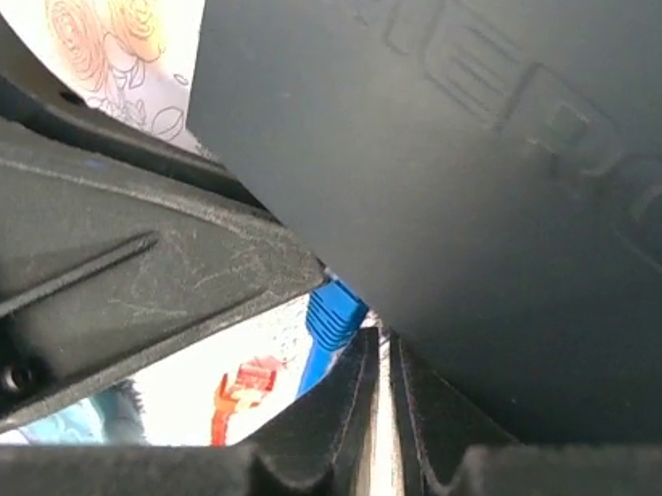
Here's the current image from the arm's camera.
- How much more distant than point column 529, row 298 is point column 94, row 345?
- Approximately 0.054 m.
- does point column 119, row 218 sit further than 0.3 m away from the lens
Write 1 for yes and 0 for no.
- 0
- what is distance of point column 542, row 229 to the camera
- Approximately 0.080 m.
